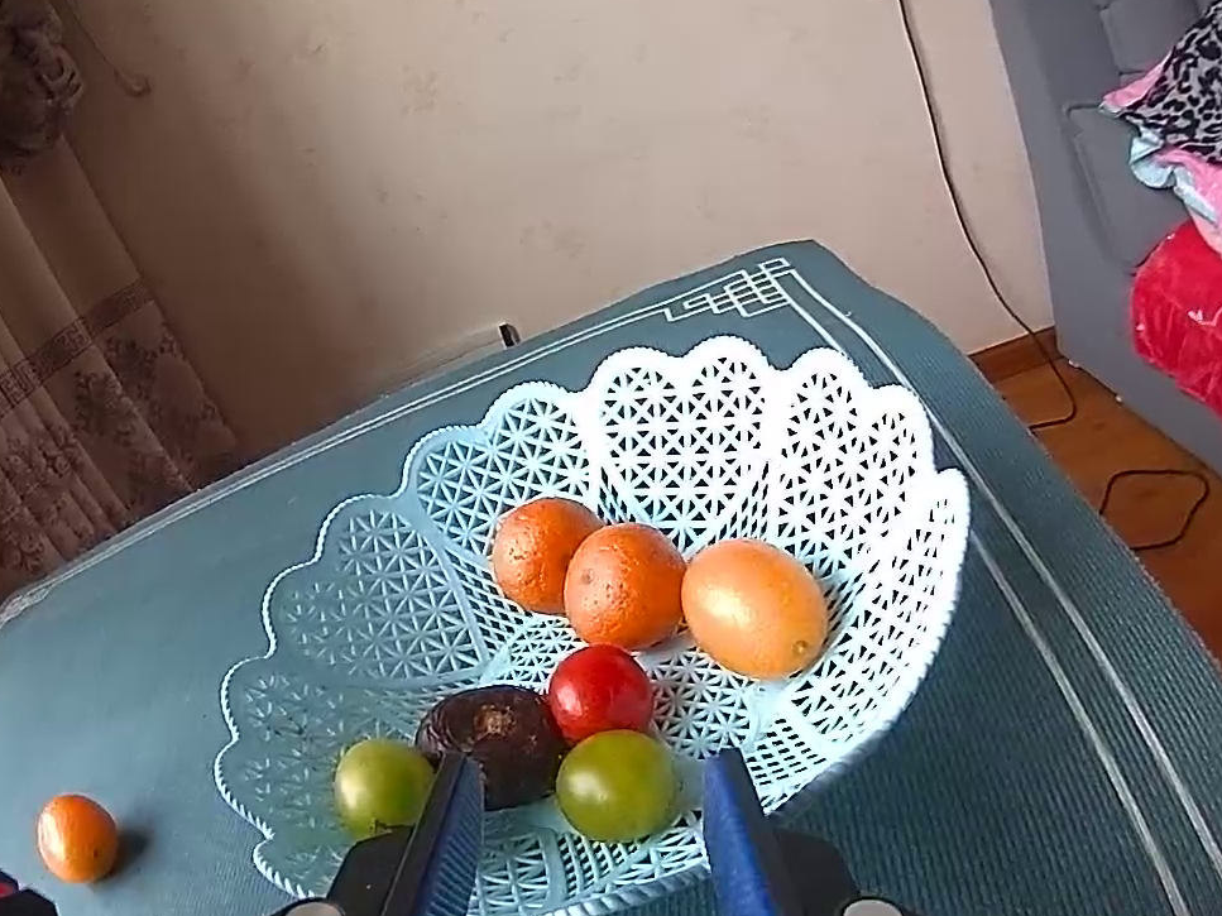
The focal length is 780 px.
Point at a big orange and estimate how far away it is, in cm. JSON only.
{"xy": [623, 588], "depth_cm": 21.9}
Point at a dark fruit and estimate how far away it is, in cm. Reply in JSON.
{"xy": [504, 724], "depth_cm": 20.8}
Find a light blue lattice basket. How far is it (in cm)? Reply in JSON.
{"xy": [700, 445], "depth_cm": 27.1}
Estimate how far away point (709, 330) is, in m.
0.418
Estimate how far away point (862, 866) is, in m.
0.166
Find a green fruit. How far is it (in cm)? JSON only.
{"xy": [616, 781], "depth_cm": 17.8}
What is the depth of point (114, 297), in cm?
115.7
